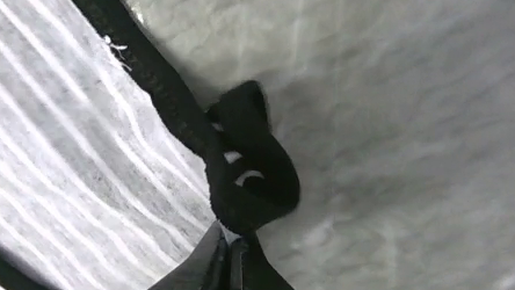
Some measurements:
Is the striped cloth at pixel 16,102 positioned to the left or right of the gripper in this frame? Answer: Left.
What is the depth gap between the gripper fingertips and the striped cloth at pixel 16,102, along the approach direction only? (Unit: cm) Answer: Approximately 3.2 centimetres.
